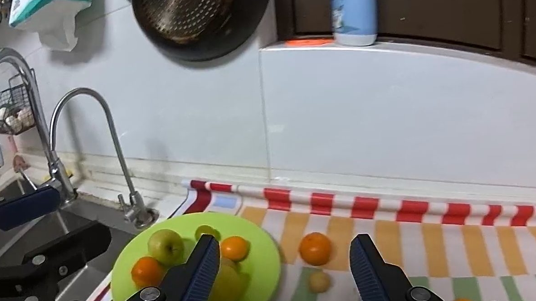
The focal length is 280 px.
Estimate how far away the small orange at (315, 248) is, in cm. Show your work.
True span ≈ 4.1 cm
Edges: (299, 248), (332, 248)
Apparent span = 332 − 299 = 33 px
Depth = focal length × true span ÷ apparent span = 280 × 4.1 ÷ 33 = 34.8 cm
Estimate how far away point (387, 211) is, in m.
0.398
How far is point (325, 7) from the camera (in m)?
0.368
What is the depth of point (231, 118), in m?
0.418
